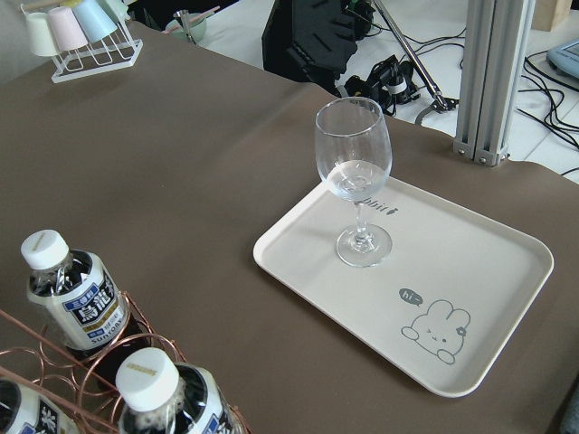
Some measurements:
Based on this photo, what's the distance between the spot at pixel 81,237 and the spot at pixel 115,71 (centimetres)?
It's about 57.7 centimetres.
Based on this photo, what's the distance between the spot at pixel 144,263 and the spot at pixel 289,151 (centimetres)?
It's about 29.0 centimetres.
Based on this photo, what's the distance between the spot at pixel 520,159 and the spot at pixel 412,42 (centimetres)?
It's about 49.8 centimetres.
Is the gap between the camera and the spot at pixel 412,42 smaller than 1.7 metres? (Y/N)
Y
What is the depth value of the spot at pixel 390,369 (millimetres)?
The camera is 426 millimetres from the spot at pixel 390,369.
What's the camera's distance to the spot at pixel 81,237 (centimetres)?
It's 65.9 centimetres away.
